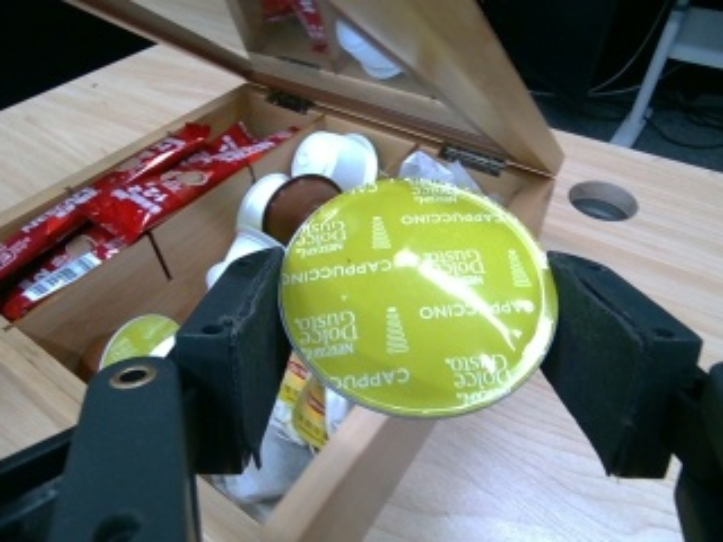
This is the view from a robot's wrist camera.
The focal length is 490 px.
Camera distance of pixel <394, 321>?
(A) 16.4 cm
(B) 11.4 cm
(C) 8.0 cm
(C)
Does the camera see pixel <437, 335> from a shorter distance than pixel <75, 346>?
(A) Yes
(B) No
(A)
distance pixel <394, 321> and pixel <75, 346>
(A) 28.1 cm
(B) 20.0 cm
(B)
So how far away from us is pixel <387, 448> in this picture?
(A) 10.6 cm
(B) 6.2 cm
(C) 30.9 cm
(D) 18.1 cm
(D)
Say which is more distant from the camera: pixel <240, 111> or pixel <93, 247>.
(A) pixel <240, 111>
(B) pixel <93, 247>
(A)
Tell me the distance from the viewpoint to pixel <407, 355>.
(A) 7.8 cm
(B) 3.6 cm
(A)
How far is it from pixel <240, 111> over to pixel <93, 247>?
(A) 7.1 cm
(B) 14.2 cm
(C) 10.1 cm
(B)
